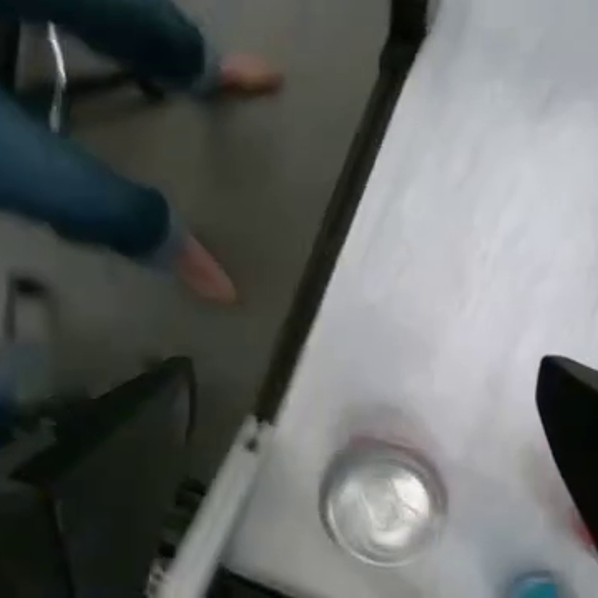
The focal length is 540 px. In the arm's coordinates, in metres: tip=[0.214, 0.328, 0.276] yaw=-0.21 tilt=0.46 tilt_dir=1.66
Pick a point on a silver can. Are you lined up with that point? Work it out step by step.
Silver can: at (382, 499)
Going straight down, the gripper lands at: (389, 356)
Offset right in the image ~ -0.005 m
Offset up in the image ~ -0.100 m
Image right, in the arm's axes = (cos(yaw), sin(yaw)) = (cos(-0.21), sin(-0.21)) = (0.978, -0.208)
Image up, in the arm's axes = (-sin(yaw), cos(yaw)) = (0.208, 0.978)
Move = offset right * image right + offset up * image up = -0.005 * (0.978, -0.208) + (-0.100) * (0.208, 0.978) = (-0.026, -0.097) m
Target = tip + move = (0.214, 0.328) + (-0.026, -0.097) = (0.188, 0.231) m
Length of the move = sqrt((-0.026)**2 + (-0.097)**2) = 0.100 m
Lined up (within 0.02 m)? 0.100 >= 0.02, so no
